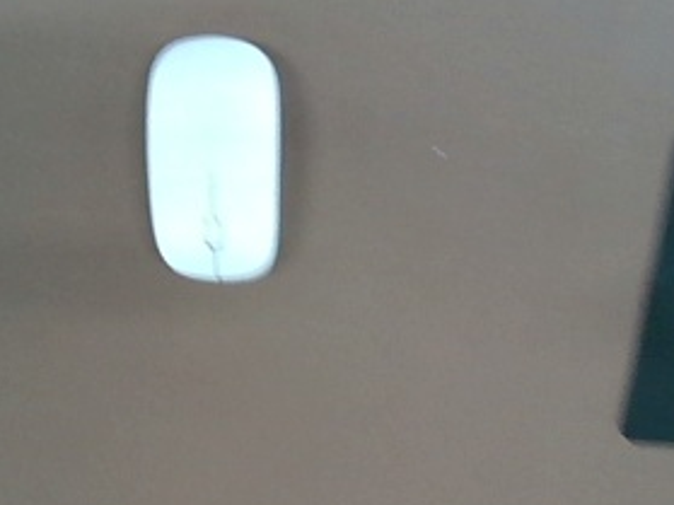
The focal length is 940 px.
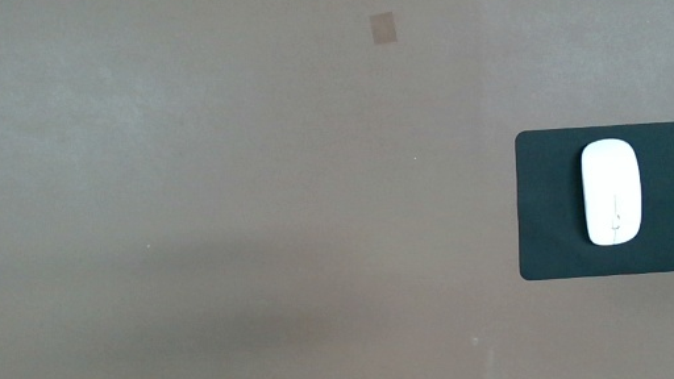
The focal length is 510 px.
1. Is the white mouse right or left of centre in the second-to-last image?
left
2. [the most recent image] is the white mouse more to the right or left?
right
